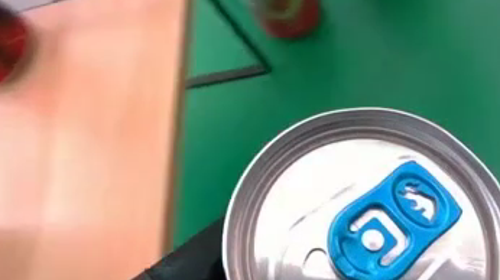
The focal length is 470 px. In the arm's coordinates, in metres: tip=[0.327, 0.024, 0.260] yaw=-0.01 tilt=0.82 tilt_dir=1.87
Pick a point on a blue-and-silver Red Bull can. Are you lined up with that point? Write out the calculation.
Blue-and-silver Red Bull can: at (372, 238)
Spot straight below the gripper: (359, 232)
Error right in the picture ≈ 0.007 m
Error up in the picture ≈ -0.007 m
Picture right, in the arm's axes = (cos(yaw), sin(yaw)) = (cos(-0.01), sin(-0.01)) = (1.000, -0.010)
Picture up, in the arm's axes = (-sin(yaw), cos(yaw)) = (0.010, 1.000)
Move = error right × picture right + error up × picture up = 0.007 × (1.000, -0.010) + (-0.007) × (0.010, 1.000) = (0.007, -0.007) m
Goal = tip + move = (0.327, 0.024) + (0.007, -0.007) = (0.334, 0.017) m
Length of the move = √(0.007² + (-0.007)²) = 0.010 m
Lined up (within 0.02 m)? 0.010 < 0.02, so yes
